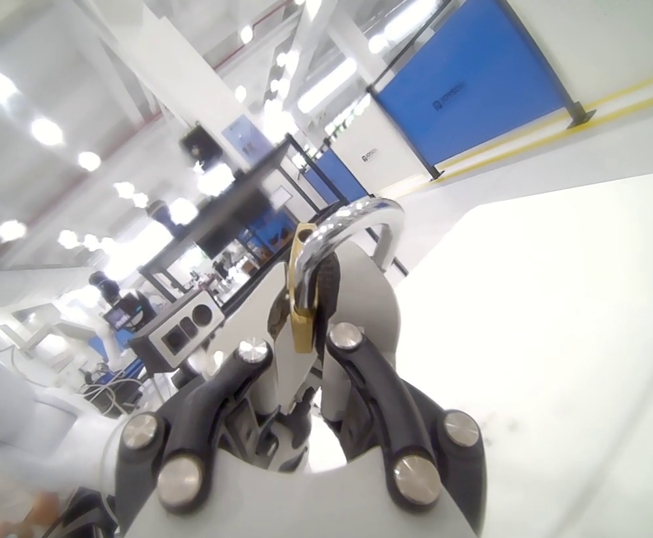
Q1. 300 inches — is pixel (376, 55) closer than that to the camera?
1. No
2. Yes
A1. 2

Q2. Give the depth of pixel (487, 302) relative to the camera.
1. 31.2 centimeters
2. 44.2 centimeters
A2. 2

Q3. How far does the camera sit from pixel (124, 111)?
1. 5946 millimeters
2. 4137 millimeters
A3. 2

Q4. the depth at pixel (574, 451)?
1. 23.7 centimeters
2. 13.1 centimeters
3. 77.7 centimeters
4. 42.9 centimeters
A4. 1

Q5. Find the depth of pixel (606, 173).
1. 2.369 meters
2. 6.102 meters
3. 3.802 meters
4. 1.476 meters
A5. 4

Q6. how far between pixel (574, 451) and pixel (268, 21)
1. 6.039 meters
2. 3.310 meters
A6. 1

